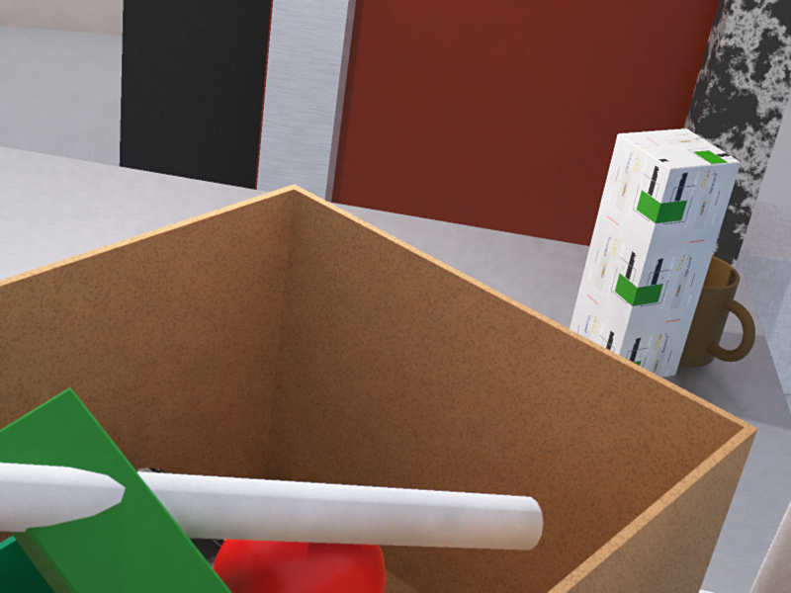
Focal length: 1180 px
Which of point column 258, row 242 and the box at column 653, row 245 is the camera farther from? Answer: The box at column 653, row 245
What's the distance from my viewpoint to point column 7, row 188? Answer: 1.116 metres
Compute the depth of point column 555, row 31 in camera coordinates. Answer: 1.940 metres
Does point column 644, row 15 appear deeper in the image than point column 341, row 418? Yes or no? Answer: Yes
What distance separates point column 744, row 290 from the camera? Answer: 1.143 metres
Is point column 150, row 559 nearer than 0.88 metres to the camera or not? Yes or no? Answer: Yes
